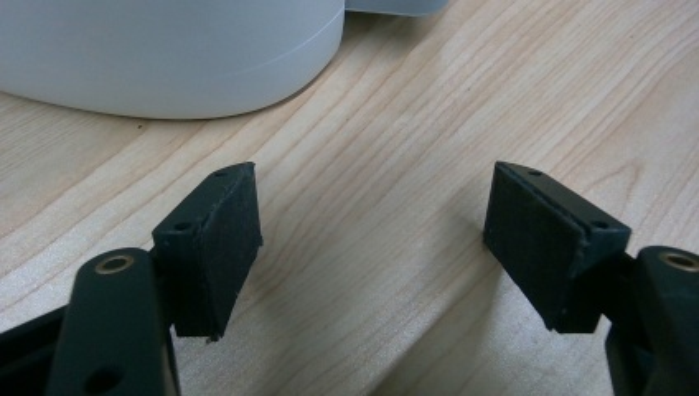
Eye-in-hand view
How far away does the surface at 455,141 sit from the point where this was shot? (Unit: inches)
Approx. 4.7 in.
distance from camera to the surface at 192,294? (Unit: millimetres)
Approx. 67 mm.
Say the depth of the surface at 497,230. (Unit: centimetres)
Approx. 9.0 cm.
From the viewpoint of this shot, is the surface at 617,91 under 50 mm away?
No.
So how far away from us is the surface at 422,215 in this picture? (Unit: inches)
Approx. 4.3 in.
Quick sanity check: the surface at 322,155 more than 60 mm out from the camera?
Yes.
